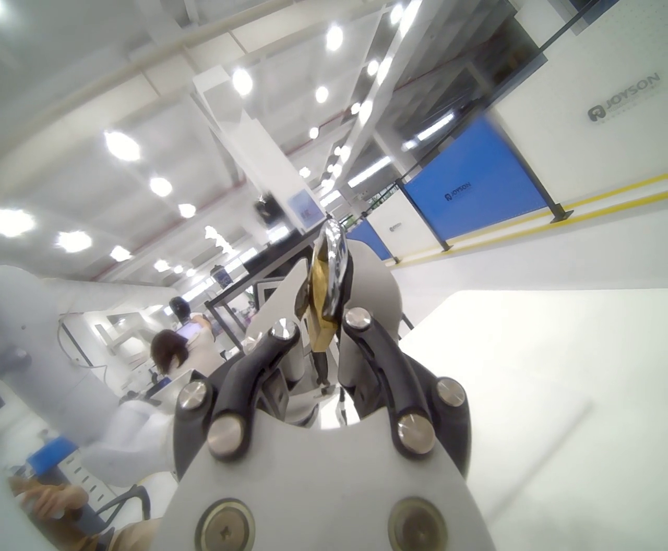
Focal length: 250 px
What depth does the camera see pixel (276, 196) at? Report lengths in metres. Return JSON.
{"result_m": 2.64}

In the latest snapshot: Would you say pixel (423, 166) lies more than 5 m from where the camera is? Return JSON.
{"result": false}

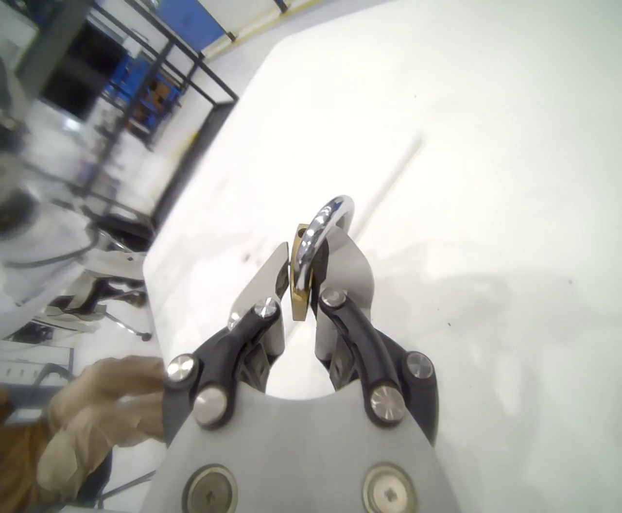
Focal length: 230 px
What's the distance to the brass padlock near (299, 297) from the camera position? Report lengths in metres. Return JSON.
{"result_m": 0.11}

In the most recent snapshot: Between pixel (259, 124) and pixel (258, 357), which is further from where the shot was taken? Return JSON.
{"result": "pixel (259, 124)"}

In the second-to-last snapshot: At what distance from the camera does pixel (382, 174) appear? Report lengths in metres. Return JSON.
{"result_m": 5.74}

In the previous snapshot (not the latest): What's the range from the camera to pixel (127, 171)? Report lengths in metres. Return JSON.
{"result_m": 2.95}

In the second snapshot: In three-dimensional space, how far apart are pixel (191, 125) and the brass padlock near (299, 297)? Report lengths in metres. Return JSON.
{"result_m": 3.25}

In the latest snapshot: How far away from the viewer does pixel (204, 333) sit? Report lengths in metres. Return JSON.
{"result_m": 0.28}

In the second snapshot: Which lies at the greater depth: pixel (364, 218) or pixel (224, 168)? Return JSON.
{"result": "pixel (224, 168)"}

